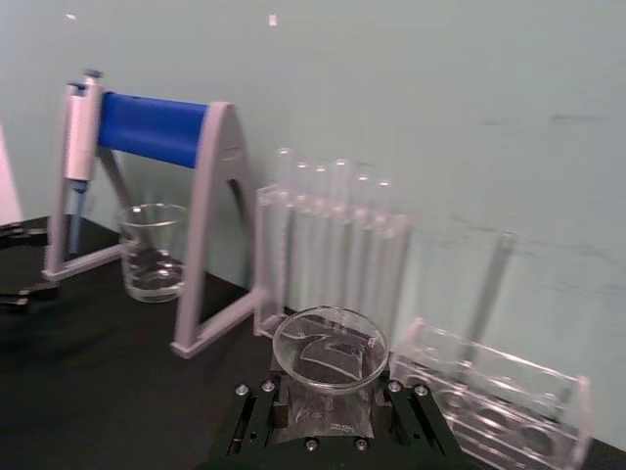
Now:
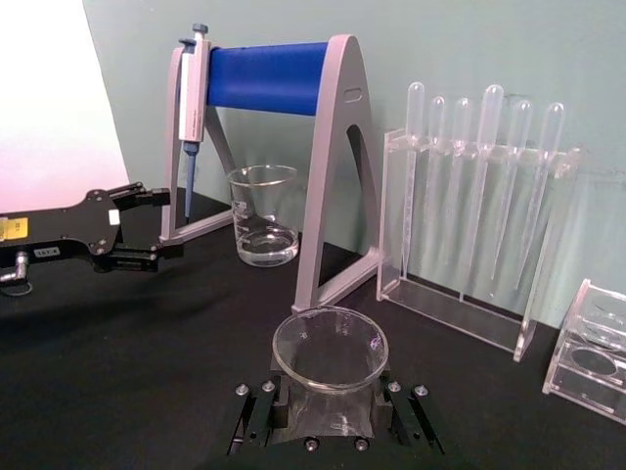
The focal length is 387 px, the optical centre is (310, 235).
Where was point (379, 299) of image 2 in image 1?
[256, 334]
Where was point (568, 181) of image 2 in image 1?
[400, 239]
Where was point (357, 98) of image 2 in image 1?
[234, 156]
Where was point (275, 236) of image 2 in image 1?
[166, 271]
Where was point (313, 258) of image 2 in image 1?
[192, 299]
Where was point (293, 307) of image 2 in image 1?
[173, 345]
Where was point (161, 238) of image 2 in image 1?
[45, 273]
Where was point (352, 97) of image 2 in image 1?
[229, 155]
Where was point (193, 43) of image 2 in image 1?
[84, 87]
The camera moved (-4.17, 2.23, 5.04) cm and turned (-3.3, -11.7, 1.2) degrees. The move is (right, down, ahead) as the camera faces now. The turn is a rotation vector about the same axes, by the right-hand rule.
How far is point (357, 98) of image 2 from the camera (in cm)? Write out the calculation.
Same point in image 1: (234, 156)
Lens distortion: small
Without the rotation = (234, 156) rotated by (3.3, 11.7, -1.2) degrees = (312, 135)
Disparity in x = 312 - 357 = -45 px
Pixels from centre = 312 - 310 = 2 px
Depth = (focal length × move right - pixels from centre × move ahead) / disparity = (387 × (-4.17) - 2 × 5.04) / (-45) = (-1613.79 - 10.08) / (-45) = -1623.87 / (-45) = 36.1 cm
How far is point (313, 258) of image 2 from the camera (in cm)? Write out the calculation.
Same point in image 1: (192, 299)
Lens distortion: small
Without the rotation = (192, 299) rotated by (3.3, 11.7, -1.2) degrees = (276, 276)
Disparity in x = 276 - 313 = -37 px
Pixels from centre = 276 - 310 = -34 px
Depth = (focal length × move right - pixels from centre × move ahead) / disparity = (387 × (-4.17) - (-34) × 5.04) / (-37) = (-1613.79 - (-171.36)) / (-37) = -1442.43 / (-37) = 39.0 cm
